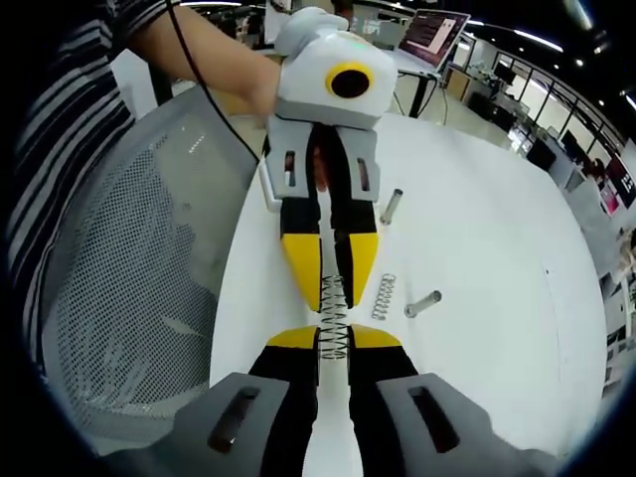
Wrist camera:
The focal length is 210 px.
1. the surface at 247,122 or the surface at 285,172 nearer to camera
the surface at 285,172
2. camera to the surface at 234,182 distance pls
about 11.5 in
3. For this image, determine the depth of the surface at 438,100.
about 117.4 in
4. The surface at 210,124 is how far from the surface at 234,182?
about 3.9 in
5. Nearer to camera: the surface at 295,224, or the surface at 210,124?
the surface at 295,224
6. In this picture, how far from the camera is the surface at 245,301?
about 8.2 in
